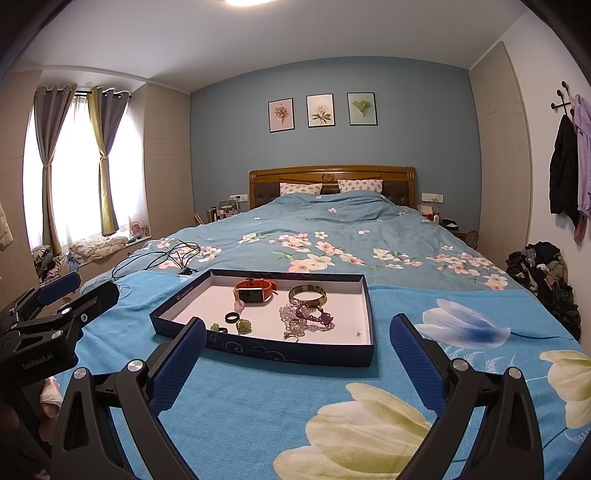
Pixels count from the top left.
(1) Checking: how far is the spot at <293, 236> from my camera right now? Round it.
Solution: 93 cm
(2) How much distance separates the camera from the spot at <246, 319>? Round it.
Solution: 32 cm
(3) How far is the spot at <340, 106> from the spot at <243, 258>? Round it.
Solution: 214 cm
(4) The spot at <407, 165> is how far from the camera? Round it.
Solution: 201 cm
(5) what is distance of the spot at <261, 136> to the camera
Round it.
Solution: 233 cm
(6) How far would I have to move to get from the spot at <261, 136> to the spot at <246, 319> in a straight line? Round it.
Solution: 251 cm
